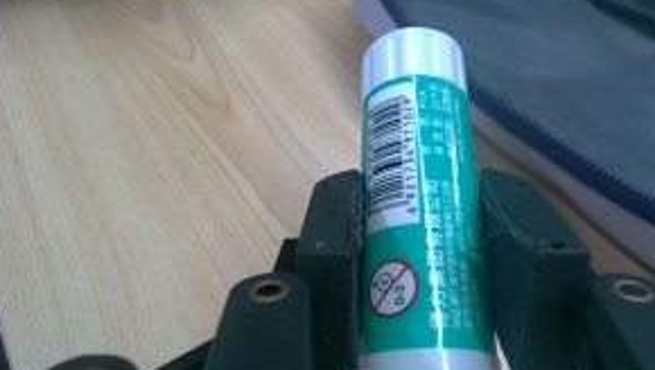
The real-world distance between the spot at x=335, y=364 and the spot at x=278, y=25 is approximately 192 millimeters.
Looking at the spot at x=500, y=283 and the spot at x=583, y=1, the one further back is the spot at x=583, y=1.
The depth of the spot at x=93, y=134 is 208 millimeters.
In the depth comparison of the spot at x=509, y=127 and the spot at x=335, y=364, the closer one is the spot at x=335, y=364.
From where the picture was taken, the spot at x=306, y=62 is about 220 millimeters away.
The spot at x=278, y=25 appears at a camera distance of 238 millimeters.
